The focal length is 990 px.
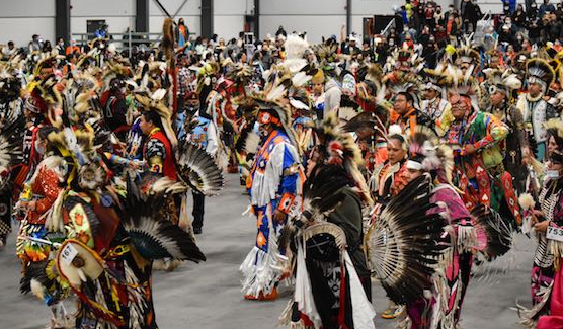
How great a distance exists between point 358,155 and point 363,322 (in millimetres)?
821

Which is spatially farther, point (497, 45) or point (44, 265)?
point (497, 45)

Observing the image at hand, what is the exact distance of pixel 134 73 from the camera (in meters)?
13.8

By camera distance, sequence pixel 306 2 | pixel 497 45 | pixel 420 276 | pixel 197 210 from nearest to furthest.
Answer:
pixel 420 276 → pixel 197 210 → pixel 497 45 → pixel 306 2

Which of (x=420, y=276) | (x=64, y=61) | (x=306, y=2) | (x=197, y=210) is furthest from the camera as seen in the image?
(x=306, y=2)

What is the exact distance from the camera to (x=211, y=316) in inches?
272

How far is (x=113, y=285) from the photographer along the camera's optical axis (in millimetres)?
4920

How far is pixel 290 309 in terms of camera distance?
16.8 feet

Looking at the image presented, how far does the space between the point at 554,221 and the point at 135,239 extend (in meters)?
2.33

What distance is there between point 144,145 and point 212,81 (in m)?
3.74

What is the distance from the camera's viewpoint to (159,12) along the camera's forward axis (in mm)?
29370

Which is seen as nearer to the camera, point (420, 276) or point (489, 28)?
point (420, 276)

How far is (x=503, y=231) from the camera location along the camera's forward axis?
19.5ft

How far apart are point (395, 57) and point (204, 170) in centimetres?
680

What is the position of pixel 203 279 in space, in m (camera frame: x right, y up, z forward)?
(-0.63, -0.92, 7.94)

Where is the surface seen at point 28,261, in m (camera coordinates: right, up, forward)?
(-1.74, -0.67, 6.83)

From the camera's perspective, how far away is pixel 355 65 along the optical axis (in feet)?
47.7

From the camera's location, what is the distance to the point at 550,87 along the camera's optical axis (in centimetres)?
1015

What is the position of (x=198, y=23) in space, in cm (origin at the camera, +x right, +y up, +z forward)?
(-257, 438, 3085)

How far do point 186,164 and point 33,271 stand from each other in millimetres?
2436

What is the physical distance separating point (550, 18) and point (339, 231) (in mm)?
18046

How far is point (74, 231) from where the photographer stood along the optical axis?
15.9 ft

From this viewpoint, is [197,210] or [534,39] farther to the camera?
[534,39]
